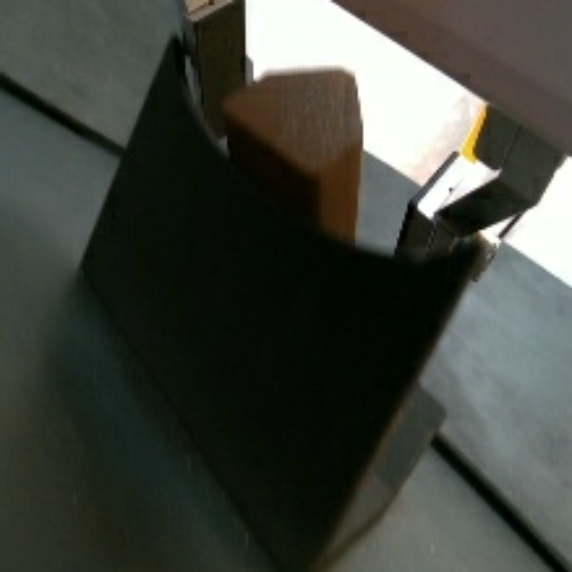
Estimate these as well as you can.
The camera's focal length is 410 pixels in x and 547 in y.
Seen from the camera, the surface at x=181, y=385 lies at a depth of 12.4 cm.
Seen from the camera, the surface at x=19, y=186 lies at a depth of 17.7 cm.
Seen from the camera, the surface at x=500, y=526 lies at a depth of 25.4 cm.
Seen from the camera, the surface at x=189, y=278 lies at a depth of 12.7 cm.
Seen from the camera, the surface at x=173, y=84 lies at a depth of 14.1 cm.
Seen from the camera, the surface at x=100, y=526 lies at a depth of 7.8 cm.
